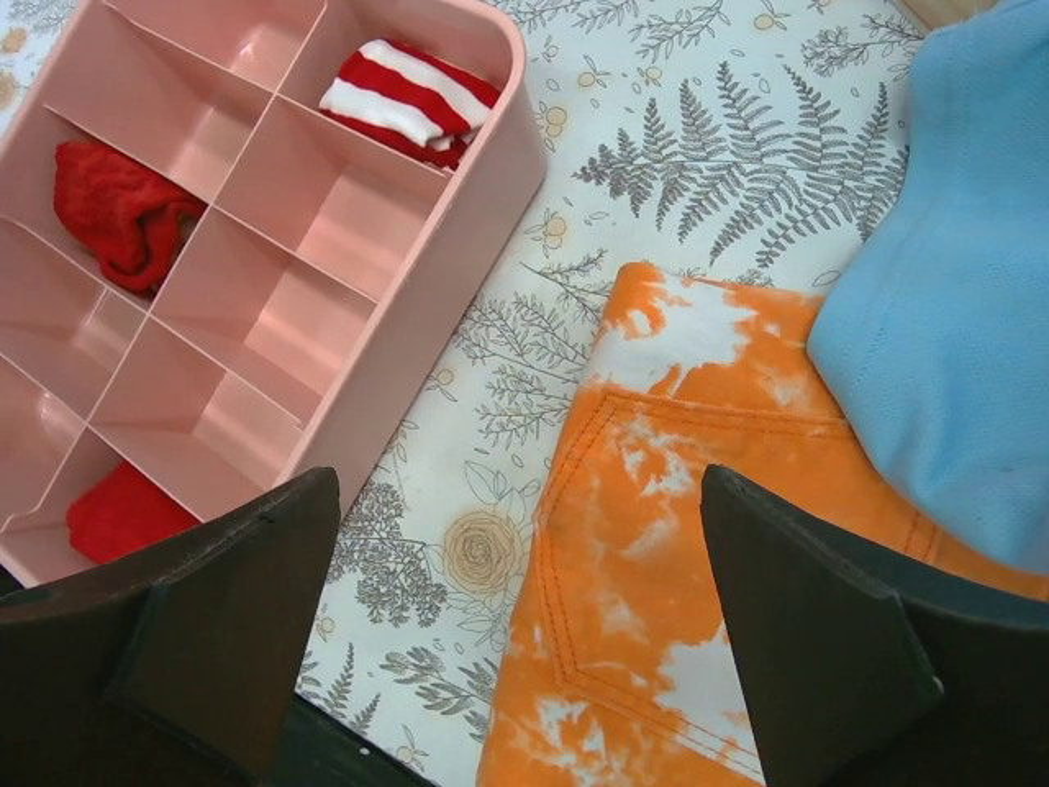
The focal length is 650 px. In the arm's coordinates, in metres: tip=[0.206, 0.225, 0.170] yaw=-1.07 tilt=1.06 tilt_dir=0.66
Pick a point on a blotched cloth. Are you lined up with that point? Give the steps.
Blotched cloth: at (636, 525)
Spot straight below the gripper: (605, 496)
Error right in the image ~ 0.012 m
Error up in the image ~ -0.012 m
Image right, in the arm's axes = (cos(yaw), sin(yaw)) = (cos(-1.07), sin(-1.07)) = (0.480, -0.877)
Image up, in the arm's axes = (-sin(yaw), cos(yaw)) = (0.877, 0.480)
Move = error right * image right + error up * image up = 0.012 * (0.480, -0.877) + (-0.012) * (0.877, 0.480) = (-0.005, -0.016) m
Target = tip + move = (0.206, 0.225) + (-0.005, -0.016) = (0.201, 0.209) m
Length of the move = sqrt((-0.005)**2 + (-0.016)**2) = 0.017 m
Lined up (within 0.02 m)? 0.017 < 0.02, so yes
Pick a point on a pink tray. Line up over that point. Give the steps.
Pink tray: at (492, 148)
Spot straight below the gripper: (605, 496)
Error right in the image ~ -0.034 m
Error up in the image ~ 0.135 m
Image right, in the arm's axes = (cos(yaw), sin(yaw)) = (cos(-1.07), sin(-1.07)) = (0.480, -0.877)
Image up, in the arm's axes = (-sin(yaw), cos(yaw)) = (0.877, 0.480)
Move = error right * image right + error up * image up = -0.034 * (0.480, -0.877) + 0.135 * (0.877, 0.480) = (0.102, 0.095) m
Target = tip + move = (0.206, 0.225) + (0.102, 0.095) = (0.308, 0.320) m
Length of the move = sqrt(0.102**2 + 0.095**2) = 0.139 m
Already lined up (within 0.02 m)? 0.139 >= 0.02, so no
